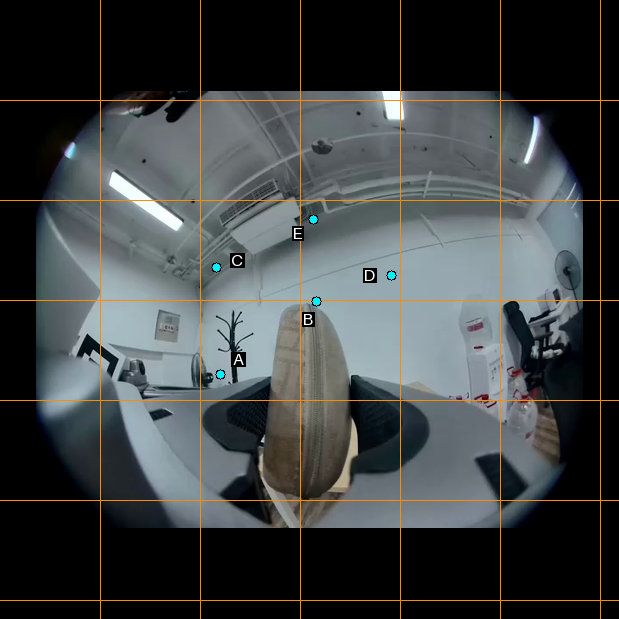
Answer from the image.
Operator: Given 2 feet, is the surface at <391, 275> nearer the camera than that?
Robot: No.
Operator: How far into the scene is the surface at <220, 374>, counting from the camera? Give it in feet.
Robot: 6.6 feet.
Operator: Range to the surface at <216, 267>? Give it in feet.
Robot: 8.8 feet.
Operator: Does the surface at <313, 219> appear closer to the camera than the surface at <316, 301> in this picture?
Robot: No.
